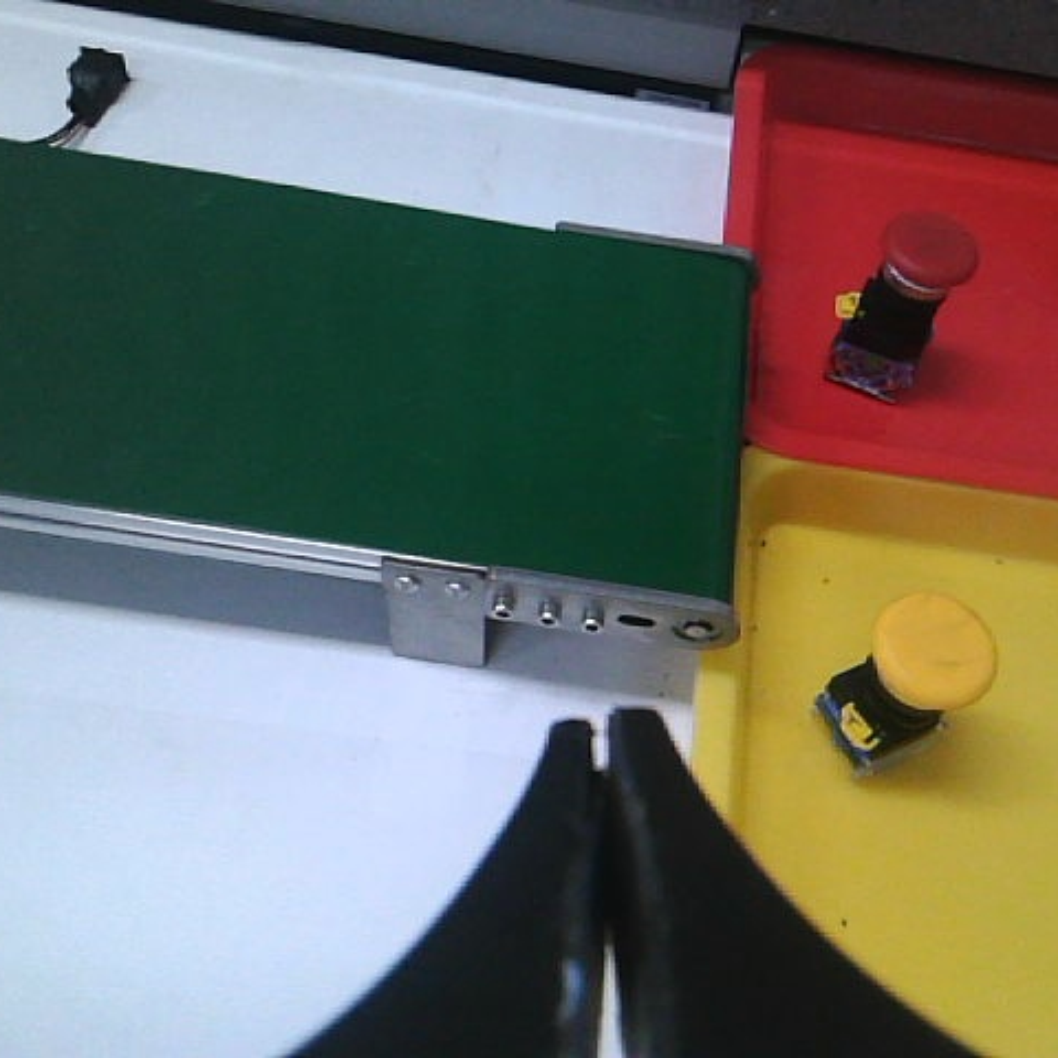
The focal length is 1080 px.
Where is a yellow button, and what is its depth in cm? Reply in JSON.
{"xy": [935, 651], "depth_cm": 32.8}
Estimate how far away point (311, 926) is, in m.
0.34
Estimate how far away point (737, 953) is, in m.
0.07
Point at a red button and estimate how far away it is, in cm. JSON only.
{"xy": [929, 247], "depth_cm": 41.4}
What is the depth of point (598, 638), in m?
0.40
